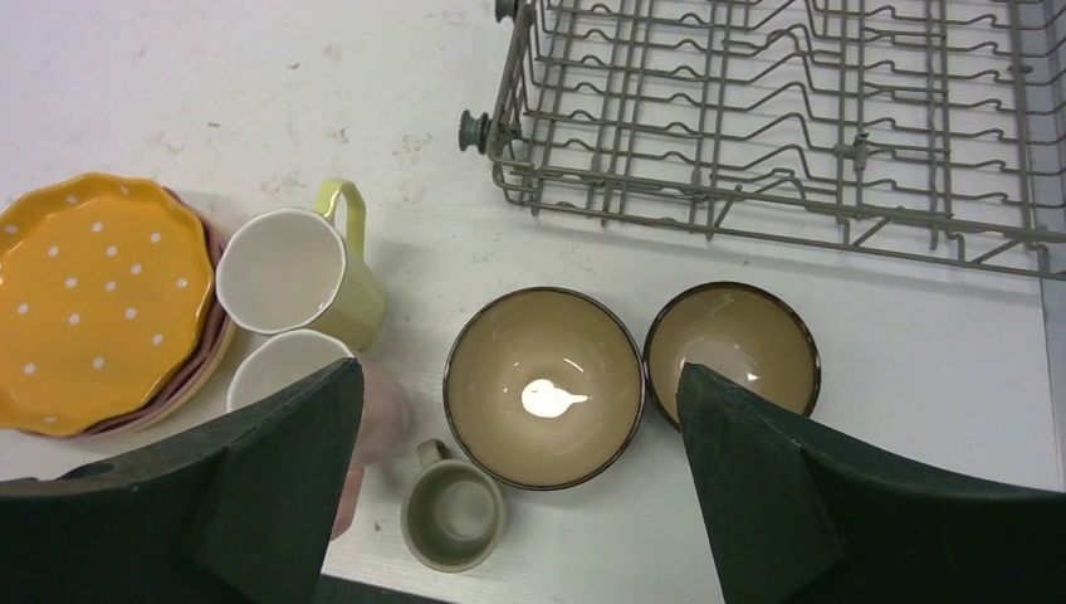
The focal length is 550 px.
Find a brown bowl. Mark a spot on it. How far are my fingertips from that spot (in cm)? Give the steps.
Where the fingertips would meet: at (517, 368), depth ≈ 14.9 cm
Brown bowl: at (546, 370), depth ≈ 40.5 cm
Forward = object depth − fingertip depth = 40.5 − 14.9 = 25.6 cm
Right of the fingertips ≈ 1.6 cm
Down from the fingertips ≈ 3.3 cm
Total distance = √(forward² + right² + down²) = √(25.6² + 1.6² + 3.3²) = 25.9 cm
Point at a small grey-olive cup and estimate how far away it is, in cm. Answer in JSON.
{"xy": [453, 515], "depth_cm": 38.8}
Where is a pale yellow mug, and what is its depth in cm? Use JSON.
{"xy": [294, 277], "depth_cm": 36.3}
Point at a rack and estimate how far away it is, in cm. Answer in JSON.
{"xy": [837, 125], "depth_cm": 46.1}
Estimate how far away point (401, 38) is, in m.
0.52
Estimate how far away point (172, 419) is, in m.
0.42
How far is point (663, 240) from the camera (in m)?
0.44
